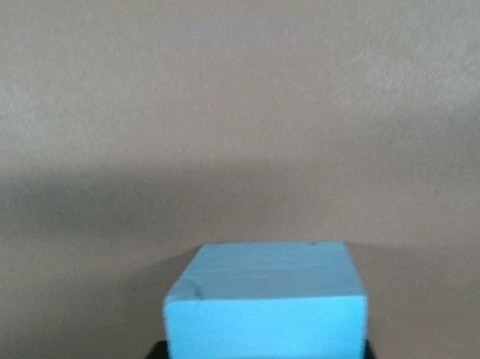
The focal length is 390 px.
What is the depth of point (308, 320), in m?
0.122
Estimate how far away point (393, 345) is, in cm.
18.7
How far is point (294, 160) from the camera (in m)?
0.169
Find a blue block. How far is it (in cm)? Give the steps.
Location: (265, 317)
Opposite edges: (169, 347), (363, 347)
Size in the image = 363 - 169 = 194 px
True size ≈ 6.2 cm
Depth = focal length × true size / size in the image = 390 × 6.2 / 194 = 12.5 cm
